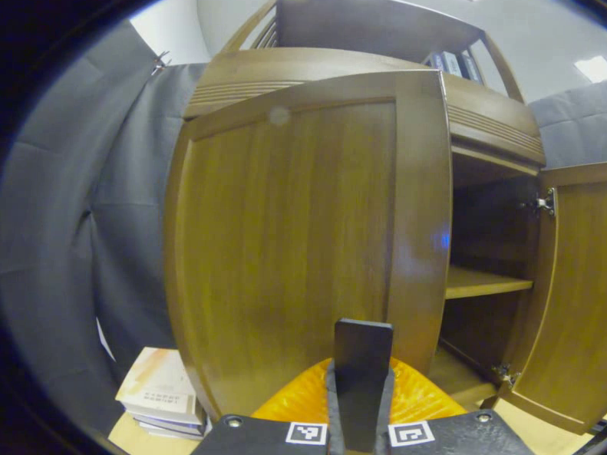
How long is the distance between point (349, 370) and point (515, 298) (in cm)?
44.4

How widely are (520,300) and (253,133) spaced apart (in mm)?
516

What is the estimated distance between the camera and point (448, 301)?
1.920 feet

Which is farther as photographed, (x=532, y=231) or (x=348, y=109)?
(x=532, y=231)

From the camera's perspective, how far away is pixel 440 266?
124mm

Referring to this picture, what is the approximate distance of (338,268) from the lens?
0.15 m

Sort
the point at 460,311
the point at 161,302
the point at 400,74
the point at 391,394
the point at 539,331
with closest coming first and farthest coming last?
the point at 391,394 < the point at 400,74 < the point at 539,331 < the point at 460,311 < the point at 161,302

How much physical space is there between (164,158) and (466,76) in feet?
3.38

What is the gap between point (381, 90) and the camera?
0.462 ft

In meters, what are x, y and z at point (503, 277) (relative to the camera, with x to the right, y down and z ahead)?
(0.384, 0.106, 0.349)

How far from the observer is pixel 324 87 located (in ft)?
0.52

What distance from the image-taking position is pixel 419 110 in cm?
13.1

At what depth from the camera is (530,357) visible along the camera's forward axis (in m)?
0.23

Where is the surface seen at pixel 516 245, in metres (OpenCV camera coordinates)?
(0.405, 0.031, 0.338)

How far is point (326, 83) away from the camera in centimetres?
15.8

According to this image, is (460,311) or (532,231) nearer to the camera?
(532,231)

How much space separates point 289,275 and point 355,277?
45 millimetres

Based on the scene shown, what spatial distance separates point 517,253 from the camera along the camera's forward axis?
0.33 m

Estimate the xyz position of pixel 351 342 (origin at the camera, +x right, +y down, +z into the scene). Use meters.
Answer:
(0.021, 0.064, 0.106)

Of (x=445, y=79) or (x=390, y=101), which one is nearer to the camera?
(x=390, y=101)

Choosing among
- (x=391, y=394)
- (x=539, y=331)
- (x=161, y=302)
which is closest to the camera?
(x=391, y=394)

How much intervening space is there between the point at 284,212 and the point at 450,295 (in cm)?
27.0

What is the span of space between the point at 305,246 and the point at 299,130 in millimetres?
95
